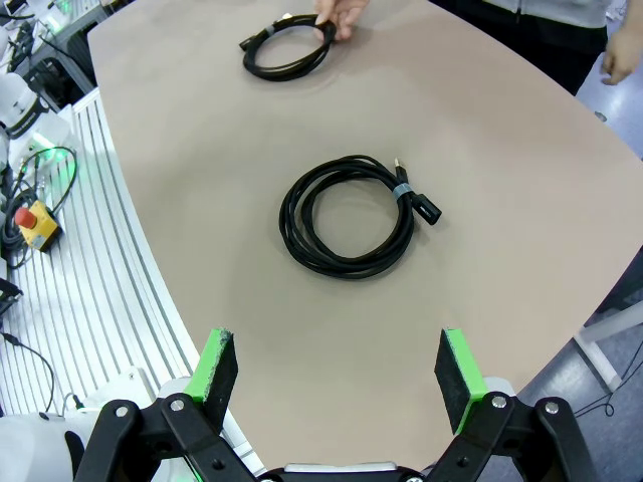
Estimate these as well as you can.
Given the spot at (328, 246) and the spot at (118, 168), the farther one from the lens is the spot at (118, 168).
Looking through the camera, the spot at (351, 182) is about 39.8 centimetres away.
Straight-line distance, the spot at (323, 21) to the spot at (402, 170): 28.8 centimetres.
Relative to the camera, the spot at (323, 21) sits at a depth of 47.6 centimetres.
distance from the spot at (251, 39) to the spot at (118, 168) is roughly 39.5 centimetres
Of the spot at (251, 39) and the spot at (402, 170), the one with the larger depth is the spot at (251, 39).
In camera coordinates, the spot at (46, 384) has a depth of 50.6 centimetres.
